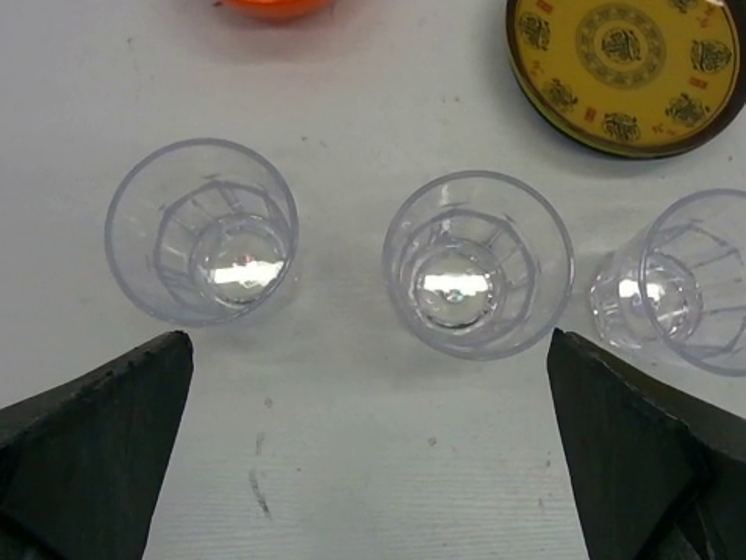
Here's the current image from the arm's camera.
Q1. In the camera view, which horizontal direction from the patterned yellow-brown plate located at 632,33 is the gripper in?
A) left
B) right
A1. A

Q2. After the gripper moves 0.7 m in its pointing direction, are the fingertips beyond the point level with the patterned yellow-brown plate located at 632,33?
A) Yes
B) No
A2. A

